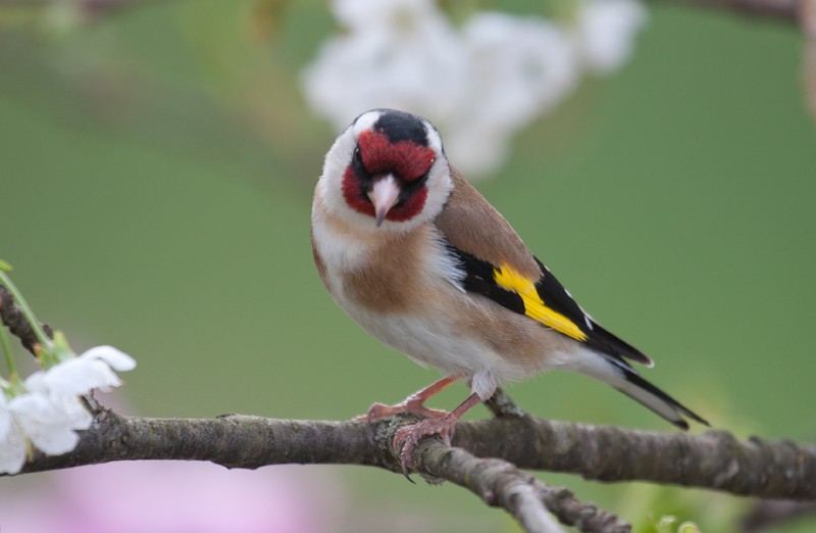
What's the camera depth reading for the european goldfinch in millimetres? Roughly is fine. about 318 millimeters
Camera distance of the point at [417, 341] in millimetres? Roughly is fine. about 316 millimeters
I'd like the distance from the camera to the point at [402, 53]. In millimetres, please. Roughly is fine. about 346 millimeters
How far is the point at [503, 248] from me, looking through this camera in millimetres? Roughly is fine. about 332 millimeters
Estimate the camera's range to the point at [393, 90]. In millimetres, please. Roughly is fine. about 347 millimeters
